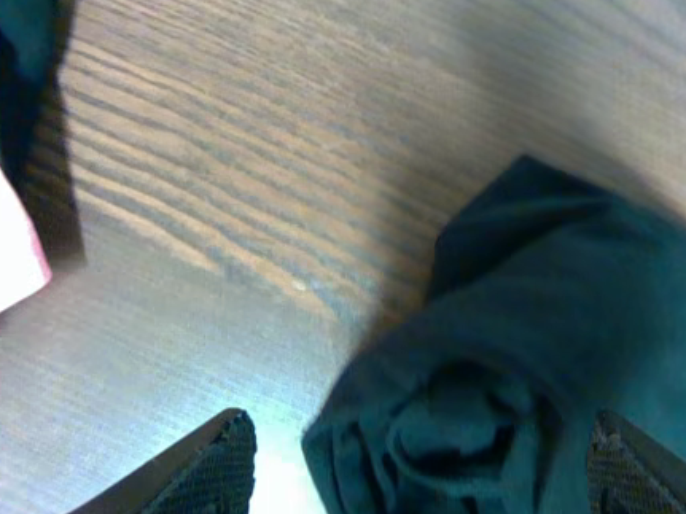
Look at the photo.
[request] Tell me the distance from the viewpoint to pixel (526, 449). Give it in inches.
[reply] I'd estimate 8.3 inches.
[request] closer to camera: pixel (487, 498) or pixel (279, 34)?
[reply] Pixel (487, 498), I think.
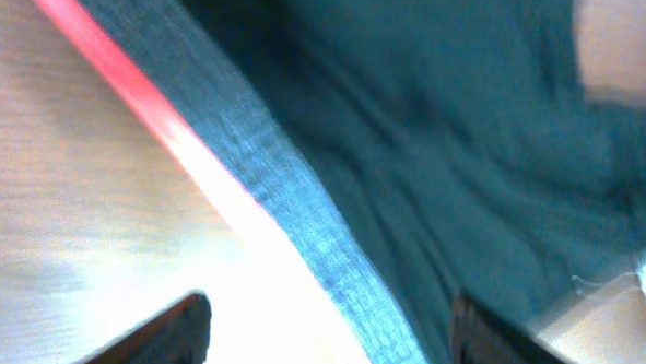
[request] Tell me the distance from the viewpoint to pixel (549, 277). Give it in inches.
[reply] I'd estimate 11.8 inches.
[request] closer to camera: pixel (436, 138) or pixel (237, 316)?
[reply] Pixel (237, 316), I think.
